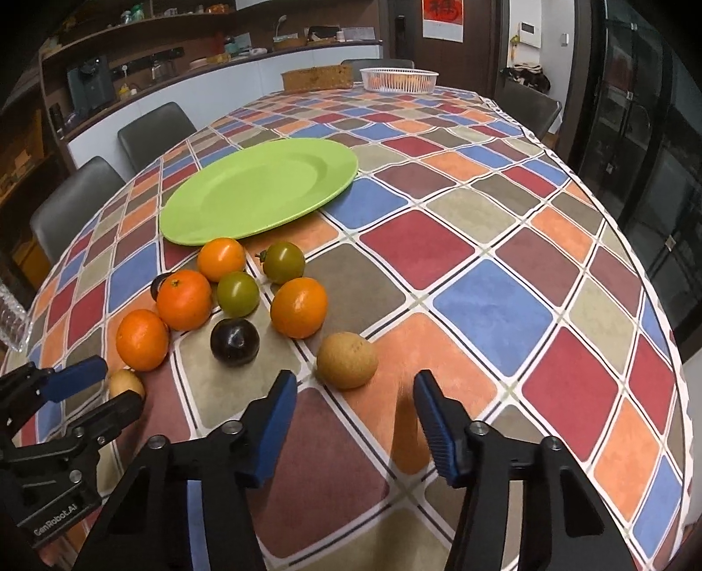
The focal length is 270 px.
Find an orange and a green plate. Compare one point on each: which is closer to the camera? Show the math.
Orange: at (298, 308), depth ≈ 13.8 cm
Green plate: at (262, 187), depth ≈ 26.1 cm
Comparison: 13.8 < 26.1
Closer to the camera: orange
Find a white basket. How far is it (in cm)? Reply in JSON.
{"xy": [384, 80], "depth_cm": 63.4}
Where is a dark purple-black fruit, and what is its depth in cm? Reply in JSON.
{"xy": [235, 341], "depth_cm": 13.2}
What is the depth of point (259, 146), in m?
0.313
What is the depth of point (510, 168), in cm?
29.3
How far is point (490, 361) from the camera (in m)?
0.138
